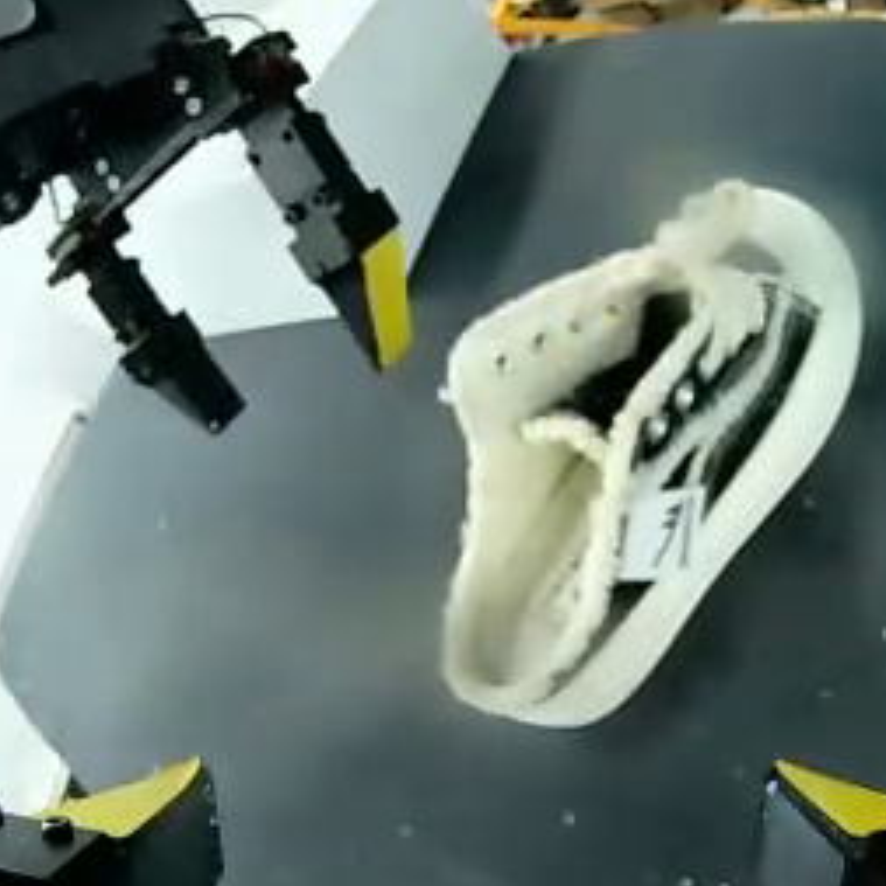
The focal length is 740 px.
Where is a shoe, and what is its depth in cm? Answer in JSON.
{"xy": [642, 404], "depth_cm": 23.4}
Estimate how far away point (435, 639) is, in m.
0.357
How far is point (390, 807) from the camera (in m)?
0.331
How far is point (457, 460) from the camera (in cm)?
39.5
